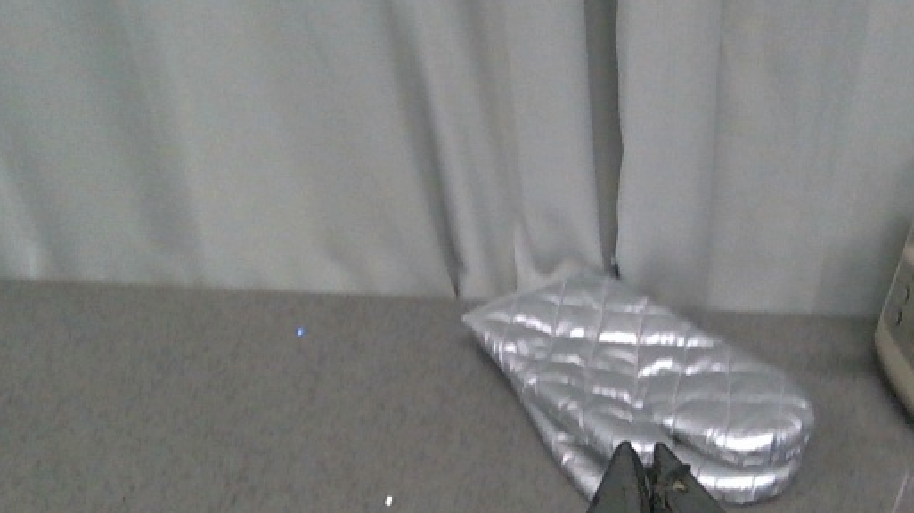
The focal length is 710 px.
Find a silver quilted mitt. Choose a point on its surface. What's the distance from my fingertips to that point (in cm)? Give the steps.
Where the fingertips would meet: pixel (636, 451), depth ≈ 10.2 cm
Silver quilted mitt: pixel (606, 369), depth ≈ 53.9 cm
Ahead = object depth - fingertip depth = 53.9 - 10.2 = 43.7 cm
Right of the fingertips ≈ 2.2 cm
Down from the fingertips ≈ 1.7 cm
Straight-line distance = sqrt(ahead^2 + right^2 + down^2) = sqrt(43.7^2 + 2.2^2 + 1.7^2) = 43.8 cm
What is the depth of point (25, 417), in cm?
52.0
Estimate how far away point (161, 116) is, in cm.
59.4
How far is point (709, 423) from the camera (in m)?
0.473
